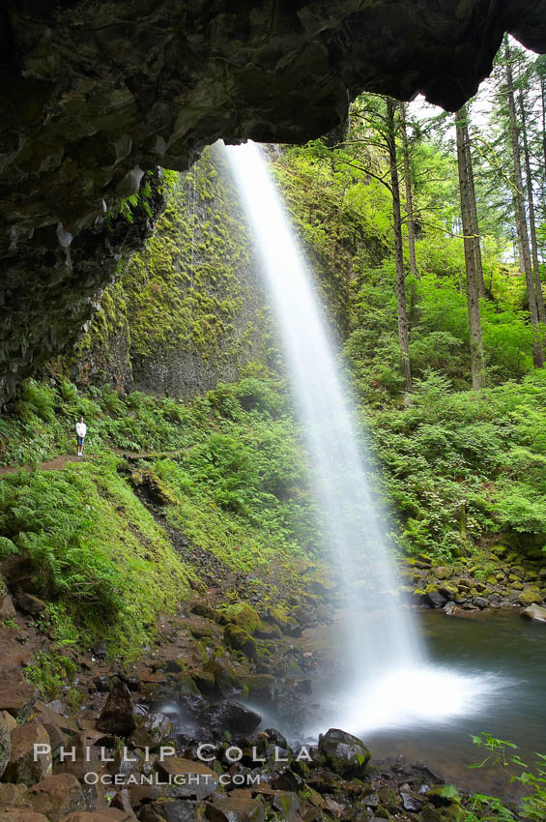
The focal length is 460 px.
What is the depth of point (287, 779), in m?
4.141
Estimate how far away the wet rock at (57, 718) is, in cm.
371.7
